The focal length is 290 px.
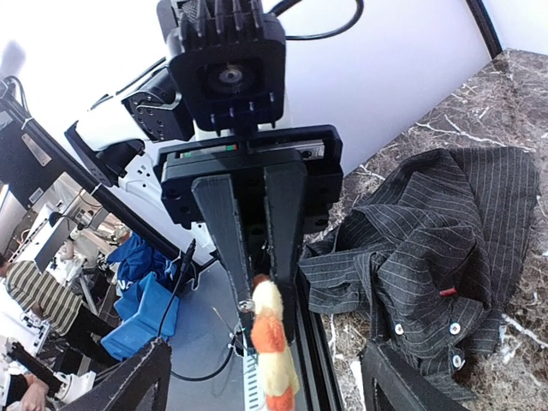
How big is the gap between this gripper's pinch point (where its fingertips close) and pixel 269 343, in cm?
0.4

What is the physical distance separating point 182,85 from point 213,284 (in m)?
0.662

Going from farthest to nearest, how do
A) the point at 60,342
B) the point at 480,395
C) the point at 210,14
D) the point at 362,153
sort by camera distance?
the point at 60,342
the point at 362,153
the point at 480,395
the point at 210,14

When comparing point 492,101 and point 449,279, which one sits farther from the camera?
point 492,101

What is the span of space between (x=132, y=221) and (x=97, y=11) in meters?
0.505

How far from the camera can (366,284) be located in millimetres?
311

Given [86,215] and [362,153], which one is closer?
[362,153]

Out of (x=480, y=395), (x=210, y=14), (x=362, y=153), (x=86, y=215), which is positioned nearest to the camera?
(x=210, y=14)

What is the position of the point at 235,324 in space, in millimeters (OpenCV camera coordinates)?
(-61, 230, 539)

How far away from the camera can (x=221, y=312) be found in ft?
1.965

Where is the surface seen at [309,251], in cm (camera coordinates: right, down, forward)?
(6.8, 7.1, 45.6)

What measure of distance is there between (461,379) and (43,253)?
0.987m

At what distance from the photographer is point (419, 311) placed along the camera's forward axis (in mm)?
242

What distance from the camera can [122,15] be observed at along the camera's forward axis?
0.461 meters

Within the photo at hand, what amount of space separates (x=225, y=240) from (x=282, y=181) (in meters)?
0.036

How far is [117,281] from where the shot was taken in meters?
0.753

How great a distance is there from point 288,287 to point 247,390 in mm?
383

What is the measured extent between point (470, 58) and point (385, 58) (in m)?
0.244

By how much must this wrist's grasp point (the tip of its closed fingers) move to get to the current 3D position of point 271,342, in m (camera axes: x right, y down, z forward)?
(0.002, -0.004, 0.002)

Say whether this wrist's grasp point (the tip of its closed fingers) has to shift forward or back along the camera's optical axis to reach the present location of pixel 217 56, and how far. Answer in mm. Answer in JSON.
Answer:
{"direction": "back", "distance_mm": 18}

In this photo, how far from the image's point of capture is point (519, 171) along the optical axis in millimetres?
297

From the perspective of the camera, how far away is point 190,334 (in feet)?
2.019

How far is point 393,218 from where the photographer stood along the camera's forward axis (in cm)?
33.8

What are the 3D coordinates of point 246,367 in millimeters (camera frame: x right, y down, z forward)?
(-34, 270, 440)

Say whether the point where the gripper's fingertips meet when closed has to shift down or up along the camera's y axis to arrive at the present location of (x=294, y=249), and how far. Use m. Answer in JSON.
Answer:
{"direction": "up", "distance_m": 0.033}

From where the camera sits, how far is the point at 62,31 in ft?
1.484

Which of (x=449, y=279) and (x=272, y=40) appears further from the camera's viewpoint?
(x=449, y=279)
